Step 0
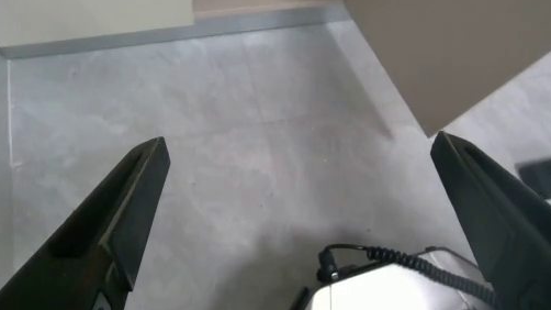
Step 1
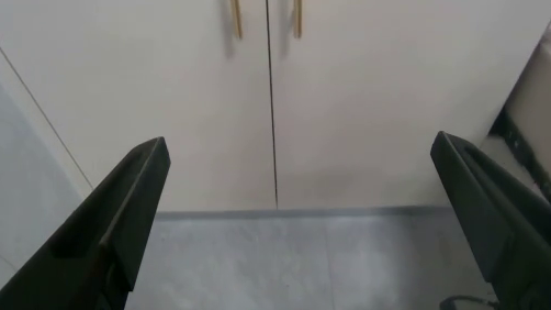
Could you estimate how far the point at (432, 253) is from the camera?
843 millimetres
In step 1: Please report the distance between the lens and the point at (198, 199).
772 millimetres
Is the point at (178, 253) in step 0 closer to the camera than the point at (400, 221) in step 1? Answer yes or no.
yes
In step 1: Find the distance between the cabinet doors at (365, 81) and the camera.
551 millimetres
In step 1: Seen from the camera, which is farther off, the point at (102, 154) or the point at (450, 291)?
the point at (450, 291)
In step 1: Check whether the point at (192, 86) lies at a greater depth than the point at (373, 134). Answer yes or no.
no
